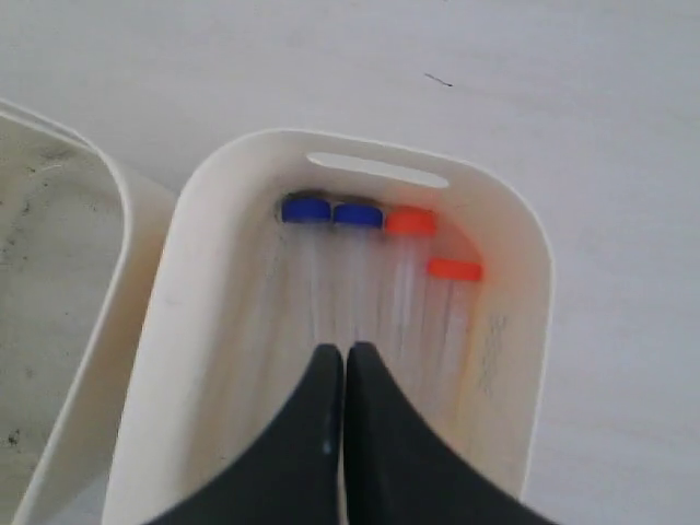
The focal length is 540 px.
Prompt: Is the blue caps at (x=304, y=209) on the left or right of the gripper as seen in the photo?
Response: Left.

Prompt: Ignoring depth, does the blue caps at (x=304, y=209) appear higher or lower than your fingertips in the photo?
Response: Higher.

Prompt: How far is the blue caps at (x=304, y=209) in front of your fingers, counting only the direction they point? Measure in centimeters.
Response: ~25.1 centimeters.

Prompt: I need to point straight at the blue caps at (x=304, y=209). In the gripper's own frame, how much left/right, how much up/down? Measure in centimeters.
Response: Left: 2.7 centimeters, down: 3.6 centimeters.

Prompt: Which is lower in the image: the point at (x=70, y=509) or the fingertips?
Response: The point at (x=70, y=509).

